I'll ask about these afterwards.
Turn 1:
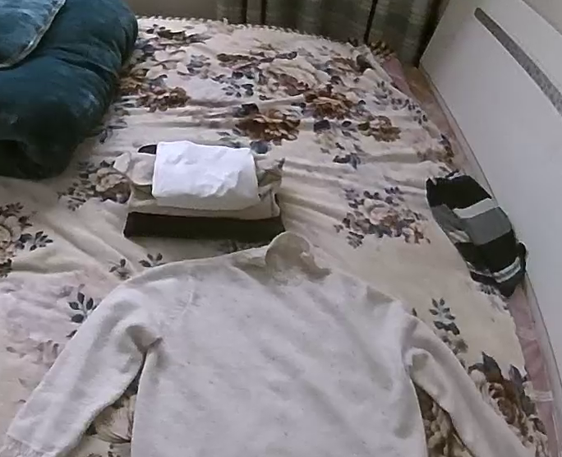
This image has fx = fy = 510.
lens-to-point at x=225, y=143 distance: 1.14 m
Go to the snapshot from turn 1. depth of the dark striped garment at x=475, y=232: 1.05 m
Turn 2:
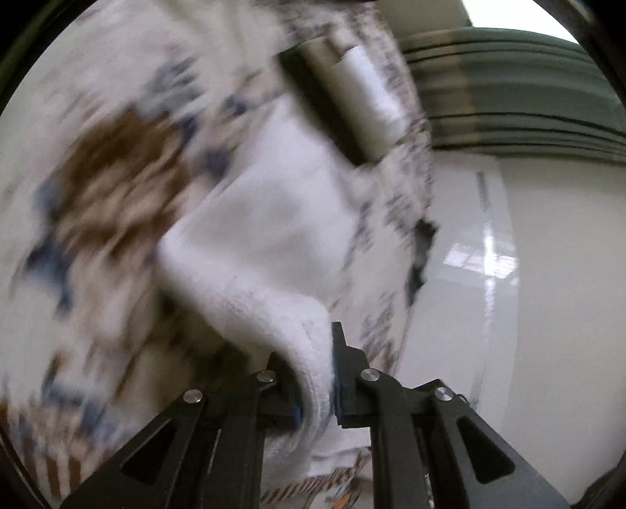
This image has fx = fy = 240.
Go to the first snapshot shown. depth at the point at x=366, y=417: 0.76 m
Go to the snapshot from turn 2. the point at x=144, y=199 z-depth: 0.16 m
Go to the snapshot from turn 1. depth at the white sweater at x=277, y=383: 0.78 m
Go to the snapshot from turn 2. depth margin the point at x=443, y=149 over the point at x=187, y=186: 1.05 m
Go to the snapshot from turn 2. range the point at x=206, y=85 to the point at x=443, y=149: 1.54 m
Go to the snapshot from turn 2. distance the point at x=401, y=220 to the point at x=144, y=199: 0.66 m
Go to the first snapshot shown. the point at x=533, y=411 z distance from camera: 0.83 m
